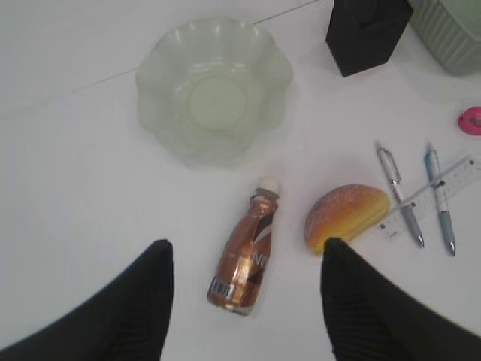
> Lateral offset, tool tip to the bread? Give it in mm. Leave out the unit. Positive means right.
125
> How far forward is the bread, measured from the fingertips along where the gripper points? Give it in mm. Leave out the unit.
291
